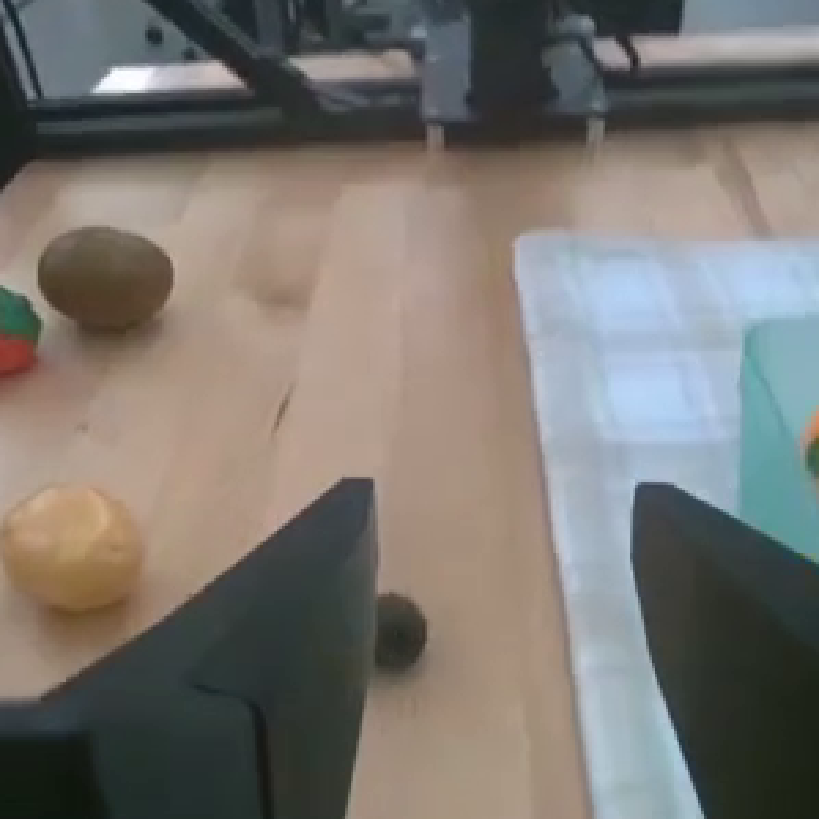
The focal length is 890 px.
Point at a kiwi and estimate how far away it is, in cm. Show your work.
Location: (99, 267)
Edges: (39, 279), (171, 279)
Span in pixels = 171 - 39 = 132 px
Physical span ≈ 6.3 cm
Depth = focal length * physical span / span in pixels = 890 * 6.3 / 132 = 42.5 cm
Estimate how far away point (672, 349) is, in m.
0.405
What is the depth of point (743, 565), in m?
0.081
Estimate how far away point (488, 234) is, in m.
0.508
